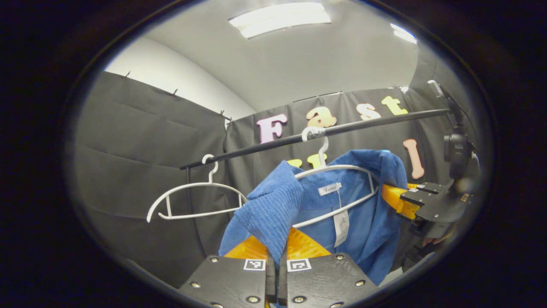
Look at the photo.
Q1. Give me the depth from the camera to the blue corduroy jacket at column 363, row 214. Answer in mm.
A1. 215mm.

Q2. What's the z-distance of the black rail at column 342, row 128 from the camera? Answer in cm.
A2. It's roughly 25.0cm from the lens.

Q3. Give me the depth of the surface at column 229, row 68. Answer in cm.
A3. It's 169.0cm away.

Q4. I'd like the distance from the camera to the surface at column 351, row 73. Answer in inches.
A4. The camera is 65.2in from the surface at column 351, row 73.

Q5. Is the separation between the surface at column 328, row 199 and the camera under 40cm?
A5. Yes.

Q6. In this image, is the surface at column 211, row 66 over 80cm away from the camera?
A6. Yes.

